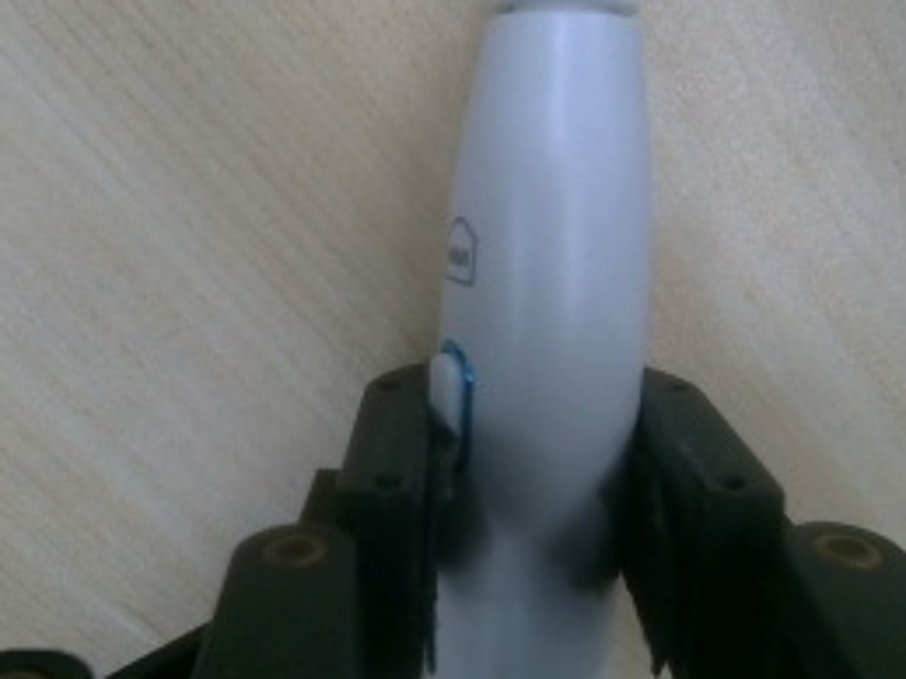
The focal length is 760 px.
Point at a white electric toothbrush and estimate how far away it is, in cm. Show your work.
Location: (540, 362)
Edges: (435, 363), (637, 386)
Size in the image = √((637 − 435)² + (386 − 363)²) = 203 px
True size ≈ 2.1 cm
Depth = focal length × true size ÷ size in the image = 760 × 2.1 ÷ 203 = 7.9 cm
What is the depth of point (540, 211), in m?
0.07
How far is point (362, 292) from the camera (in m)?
0.10
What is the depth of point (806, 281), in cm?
10.5
